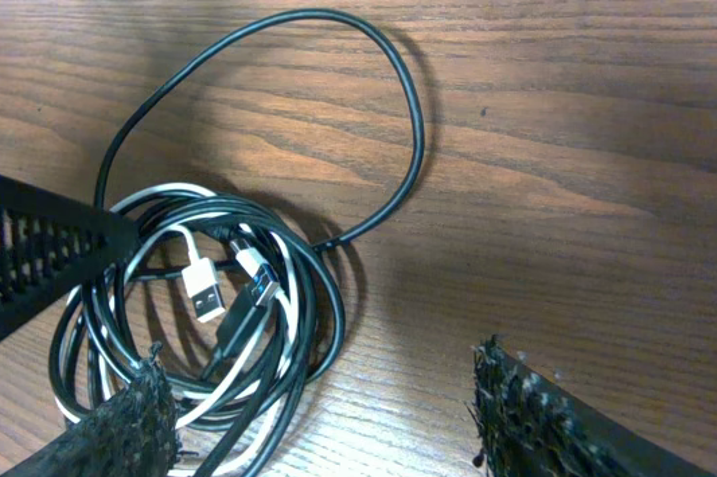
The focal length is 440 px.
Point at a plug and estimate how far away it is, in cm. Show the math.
Position in the image: (201, 273)
Endpoints: (196, 262), (211, 319)
Span in pixels = sqrt((211 - 196)^2 + (319 - 262)^2) = 59 px
Actual span ≈ 2.6 cm
Distance = focal length * actual span / span in pixels = 440 * 2.6 / 59 = 19.4 cm
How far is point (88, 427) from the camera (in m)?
0.070
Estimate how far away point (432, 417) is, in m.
0.165
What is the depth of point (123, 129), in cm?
24.0
